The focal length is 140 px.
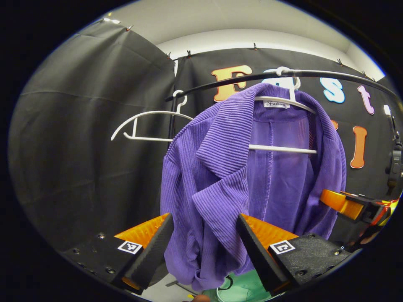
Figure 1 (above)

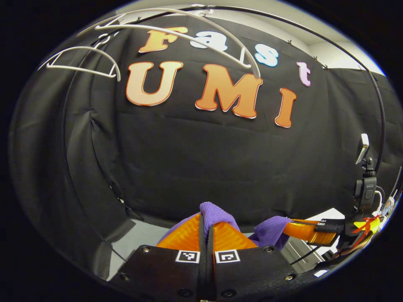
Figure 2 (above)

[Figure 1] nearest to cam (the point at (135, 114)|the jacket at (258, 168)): The jacket at (258, 168).
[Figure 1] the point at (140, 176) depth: 60.0 centimeters.
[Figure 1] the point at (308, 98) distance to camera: 16.6 centimeters.
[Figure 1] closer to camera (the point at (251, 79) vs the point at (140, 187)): The point at (251, 79).
